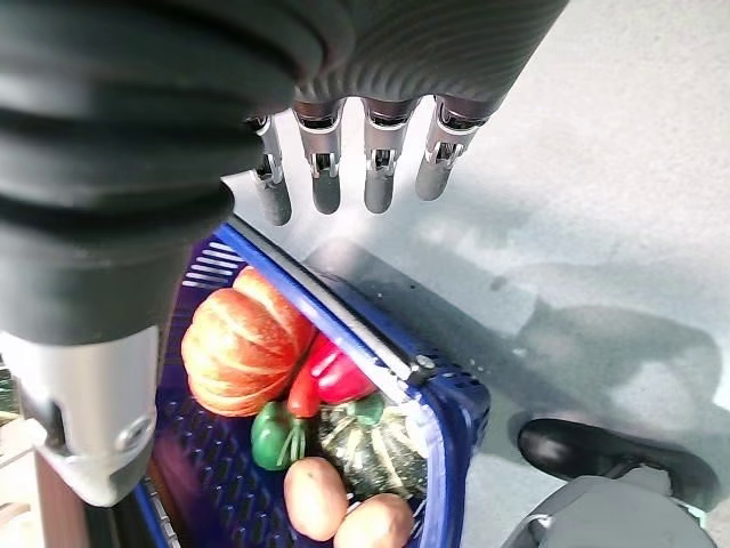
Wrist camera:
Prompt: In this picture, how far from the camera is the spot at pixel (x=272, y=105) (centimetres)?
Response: 6.4

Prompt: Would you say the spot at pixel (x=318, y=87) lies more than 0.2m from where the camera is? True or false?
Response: false

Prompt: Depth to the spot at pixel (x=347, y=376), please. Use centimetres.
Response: 44.2

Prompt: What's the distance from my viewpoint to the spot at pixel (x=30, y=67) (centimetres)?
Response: 3.8

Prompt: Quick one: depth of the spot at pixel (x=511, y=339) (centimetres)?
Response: 57.3

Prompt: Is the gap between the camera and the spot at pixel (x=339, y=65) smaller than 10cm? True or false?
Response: true

